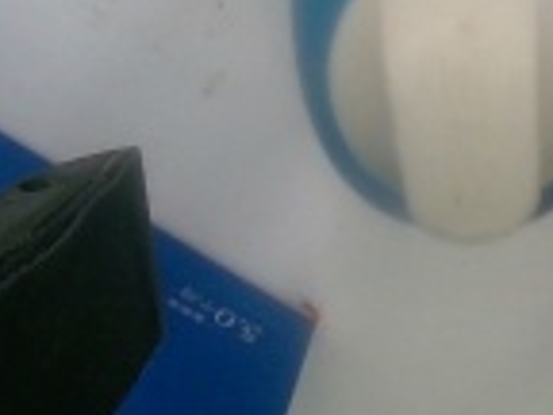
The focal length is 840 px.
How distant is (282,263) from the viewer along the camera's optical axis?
325 millimetres

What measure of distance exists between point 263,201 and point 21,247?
0.774 ft

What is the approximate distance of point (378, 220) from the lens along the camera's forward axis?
0.311 m

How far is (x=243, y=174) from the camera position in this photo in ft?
1.030

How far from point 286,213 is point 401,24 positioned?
22.5 cm

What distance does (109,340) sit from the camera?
95 mm

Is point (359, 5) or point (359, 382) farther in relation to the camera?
point (359, 382)

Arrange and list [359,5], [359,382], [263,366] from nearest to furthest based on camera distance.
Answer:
[359,5] < [263,366] < [359,382]

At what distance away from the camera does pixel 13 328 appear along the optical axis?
7.8cm

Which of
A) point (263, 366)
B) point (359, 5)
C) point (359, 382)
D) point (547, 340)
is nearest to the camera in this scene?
point (359, 5)

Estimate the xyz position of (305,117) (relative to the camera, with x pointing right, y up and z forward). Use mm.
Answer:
(11, 32, 300)

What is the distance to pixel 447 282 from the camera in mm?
315

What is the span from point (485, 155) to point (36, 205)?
46mm

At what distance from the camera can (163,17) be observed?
29.7cm

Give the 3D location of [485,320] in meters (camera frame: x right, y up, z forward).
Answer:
(0.080, -0.044, 0.318)

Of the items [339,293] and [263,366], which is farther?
[339,293]

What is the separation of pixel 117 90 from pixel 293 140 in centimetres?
6.4

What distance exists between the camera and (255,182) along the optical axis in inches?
12.38

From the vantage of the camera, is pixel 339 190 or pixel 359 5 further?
pixel 339 190

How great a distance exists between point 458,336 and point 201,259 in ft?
0.332

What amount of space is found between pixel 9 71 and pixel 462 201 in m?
0.254

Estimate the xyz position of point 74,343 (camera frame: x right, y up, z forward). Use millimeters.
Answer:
(-18, -13, 88)

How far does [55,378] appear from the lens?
85 millimetres
